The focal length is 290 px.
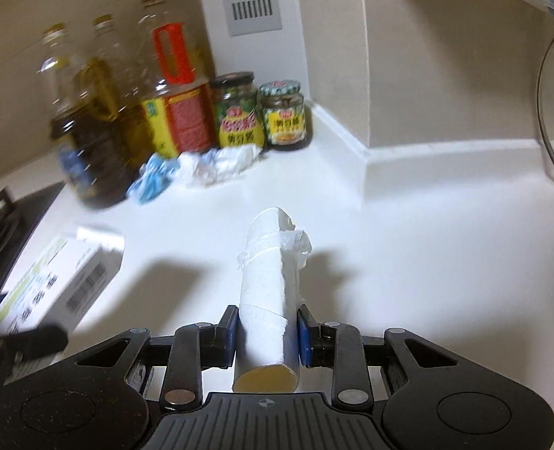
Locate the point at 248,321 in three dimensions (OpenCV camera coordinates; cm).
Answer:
(-1.1, 3.7, 11.0)

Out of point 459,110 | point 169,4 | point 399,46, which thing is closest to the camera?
point 399,46

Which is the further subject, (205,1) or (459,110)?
(205,1)

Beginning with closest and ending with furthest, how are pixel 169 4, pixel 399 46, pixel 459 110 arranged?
pixel 399 46 → pixel 459 110 → pixel 169 4

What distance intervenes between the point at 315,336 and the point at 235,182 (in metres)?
0.307

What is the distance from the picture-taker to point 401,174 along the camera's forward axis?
0.290 metres

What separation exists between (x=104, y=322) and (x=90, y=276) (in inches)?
3.80

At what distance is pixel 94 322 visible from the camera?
0.222 m

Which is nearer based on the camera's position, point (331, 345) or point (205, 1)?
point (331, 345)

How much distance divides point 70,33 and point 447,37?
2.115ft

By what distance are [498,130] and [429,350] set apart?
358 millimetres

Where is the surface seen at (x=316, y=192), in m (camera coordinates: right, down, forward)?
(0.045, -0.037, 0.338)

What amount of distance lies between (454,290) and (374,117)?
17.3cm

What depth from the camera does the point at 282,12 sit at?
0.367m

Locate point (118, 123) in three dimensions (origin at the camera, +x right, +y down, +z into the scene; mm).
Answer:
(-221, -145, 357)

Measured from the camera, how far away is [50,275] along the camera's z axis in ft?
0.481

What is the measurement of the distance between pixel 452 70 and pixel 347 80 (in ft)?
0.384

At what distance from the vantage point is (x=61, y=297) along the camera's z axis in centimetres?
13.4

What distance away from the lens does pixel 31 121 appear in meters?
0.480

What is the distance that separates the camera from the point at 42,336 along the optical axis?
114mm

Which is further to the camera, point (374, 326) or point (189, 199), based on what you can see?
point (189, 199)

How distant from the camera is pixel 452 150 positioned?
0.930 feet

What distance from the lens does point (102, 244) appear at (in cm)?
16.6
